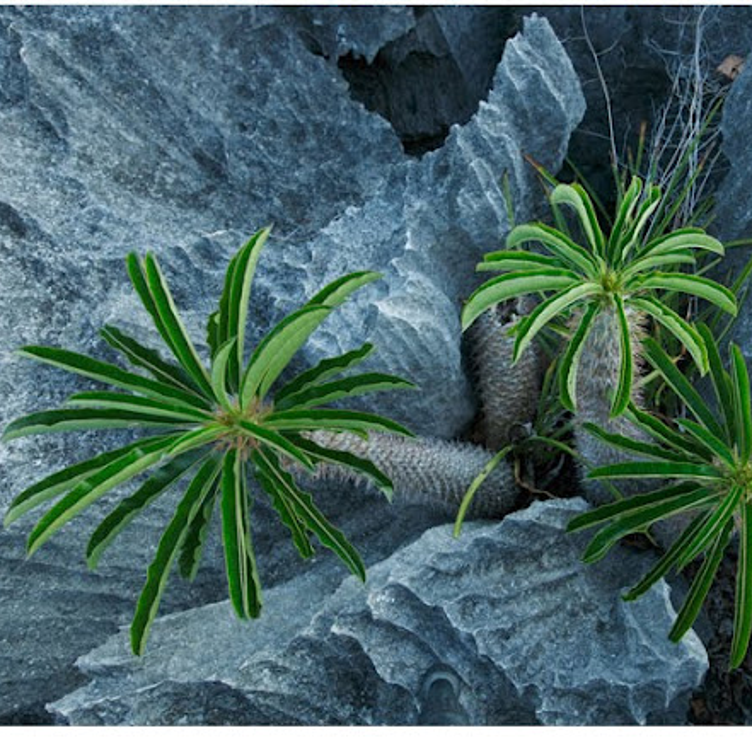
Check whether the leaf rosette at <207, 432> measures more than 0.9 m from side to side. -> No
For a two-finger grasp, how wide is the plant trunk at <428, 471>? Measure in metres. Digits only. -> 0.07
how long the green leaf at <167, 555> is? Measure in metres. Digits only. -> 0.20
